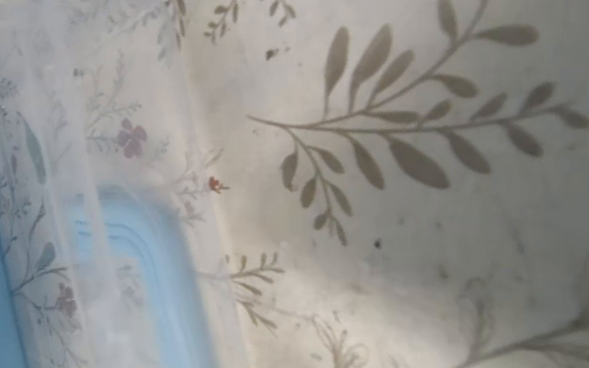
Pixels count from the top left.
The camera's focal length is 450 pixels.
Could you work out the distance between the surface at column 452, row 63 and the surface at column 462, row 157, in centimeters?
Answer:
1.7
Depth of the surface at column 56, row 361 from the viewer, in centimeters?
Answer:
20.2
From the camera's point of view, is the surface at column 576, row 329 more than 5 cm away? True or false?
Answer:
True
I'd like the distance from the camera to the surface at column 456, row 113. (Unit: centimeters)
Answer:
10.0
